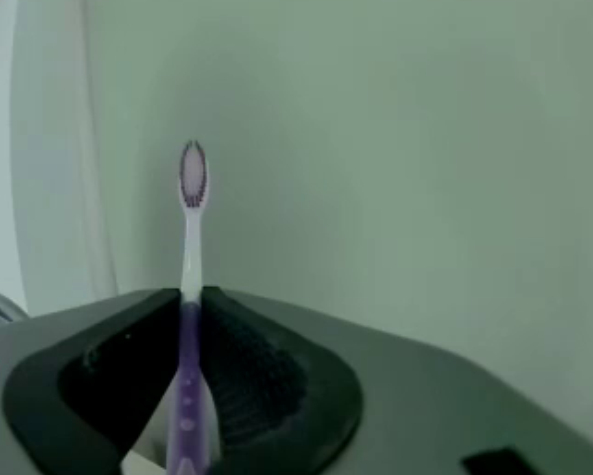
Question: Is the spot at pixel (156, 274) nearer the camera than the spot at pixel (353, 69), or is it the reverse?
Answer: the spot at pixel (353, 69)

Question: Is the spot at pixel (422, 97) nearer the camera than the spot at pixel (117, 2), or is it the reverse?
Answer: the spot at pixel (422, 97)

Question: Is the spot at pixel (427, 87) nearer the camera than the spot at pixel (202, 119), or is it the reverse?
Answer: the spot at pixel (427, 87)

